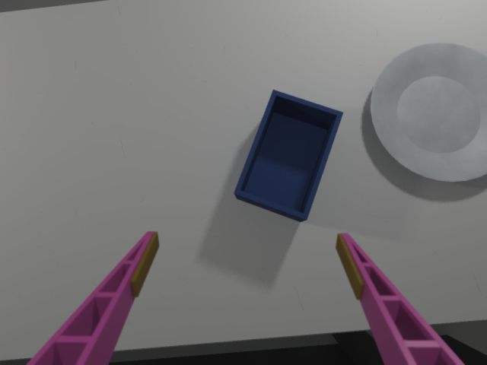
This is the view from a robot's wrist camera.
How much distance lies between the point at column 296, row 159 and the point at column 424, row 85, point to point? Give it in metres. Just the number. 0.243
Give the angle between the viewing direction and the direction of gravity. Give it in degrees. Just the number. 10
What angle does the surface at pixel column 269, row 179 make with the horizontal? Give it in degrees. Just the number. 0
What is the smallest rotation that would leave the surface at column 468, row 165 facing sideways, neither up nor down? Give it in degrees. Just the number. 66
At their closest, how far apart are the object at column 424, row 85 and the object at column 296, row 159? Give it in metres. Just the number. 0.056
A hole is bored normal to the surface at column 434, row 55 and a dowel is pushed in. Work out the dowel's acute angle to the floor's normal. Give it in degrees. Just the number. 24
